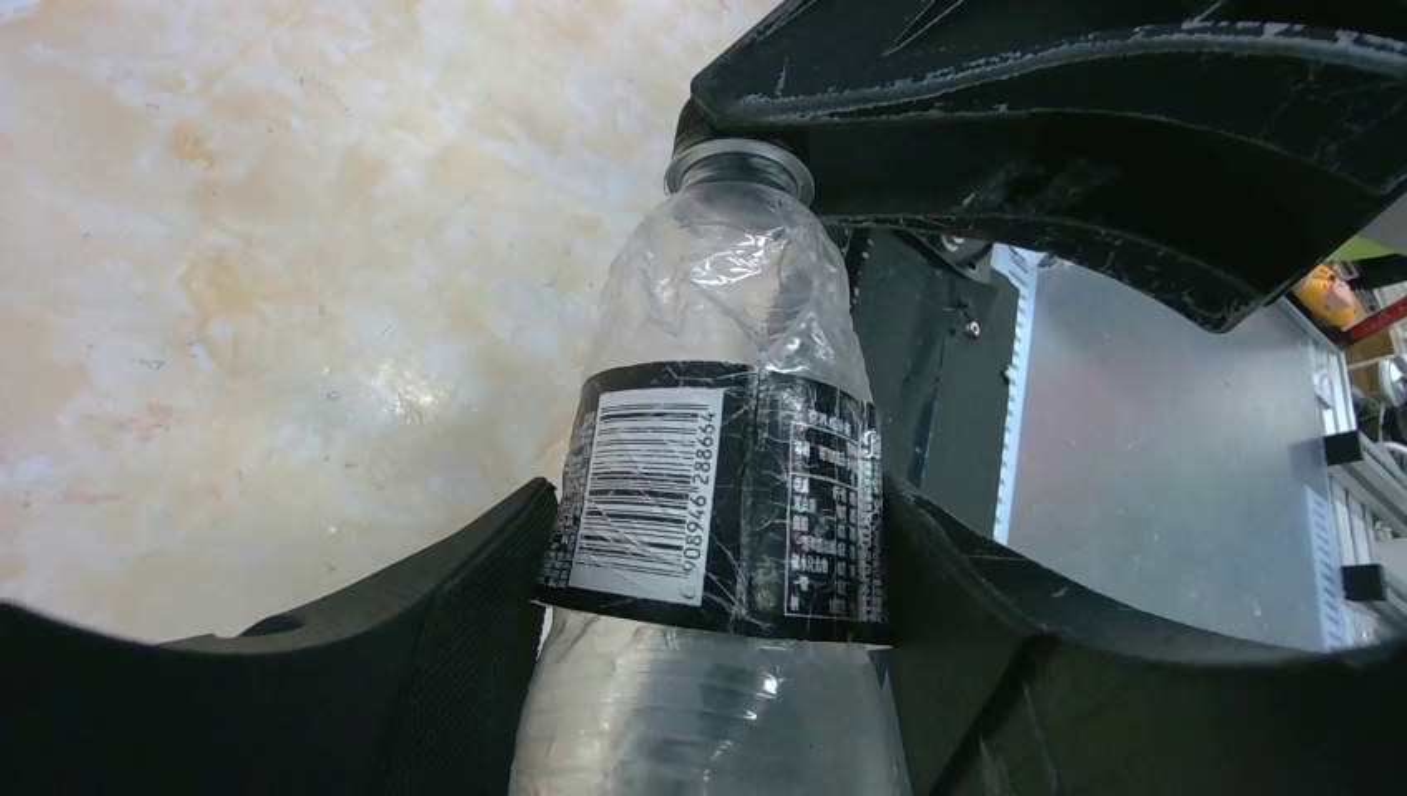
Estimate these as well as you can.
Looking at the gripper camera image, is the black label wider than 30 mm? Answer: Yep.
Should the bottle go down or up in the frame in order to reach the black label? Answer: Up.
